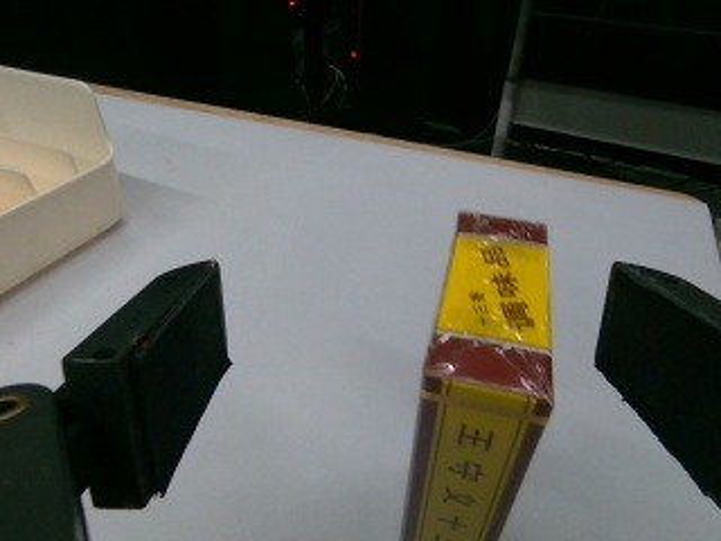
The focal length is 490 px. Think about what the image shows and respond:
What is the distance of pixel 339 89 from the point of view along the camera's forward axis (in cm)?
195.5

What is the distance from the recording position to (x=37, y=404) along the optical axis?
0.195 ft

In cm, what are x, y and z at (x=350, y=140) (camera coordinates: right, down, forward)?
(-1.0, -12.4, 46.7)

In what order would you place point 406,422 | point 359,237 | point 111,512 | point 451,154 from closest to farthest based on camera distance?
point 111,512, point 406,422, point 359,237, point 451,154

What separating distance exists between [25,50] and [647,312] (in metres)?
1.566

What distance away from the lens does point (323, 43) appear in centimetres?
189.1

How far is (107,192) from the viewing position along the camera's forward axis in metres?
0.319

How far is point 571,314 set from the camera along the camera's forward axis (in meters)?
0.275

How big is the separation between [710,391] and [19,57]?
1.570m

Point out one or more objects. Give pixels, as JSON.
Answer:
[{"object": "small box", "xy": [485, 373]}]

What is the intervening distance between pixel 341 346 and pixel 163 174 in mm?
250

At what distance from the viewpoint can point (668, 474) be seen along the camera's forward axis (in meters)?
0.198

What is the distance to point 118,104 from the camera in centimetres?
54.8

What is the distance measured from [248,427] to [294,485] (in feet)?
0.117

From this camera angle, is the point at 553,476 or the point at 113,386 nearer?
the point at 113,386

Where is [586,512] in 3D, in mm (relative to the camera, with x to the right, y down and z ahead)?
(88, 94, 186)

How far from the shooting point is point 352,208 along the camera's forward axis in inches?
14.43

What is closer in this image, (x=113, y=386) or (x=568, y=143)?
(x=113, y=386)
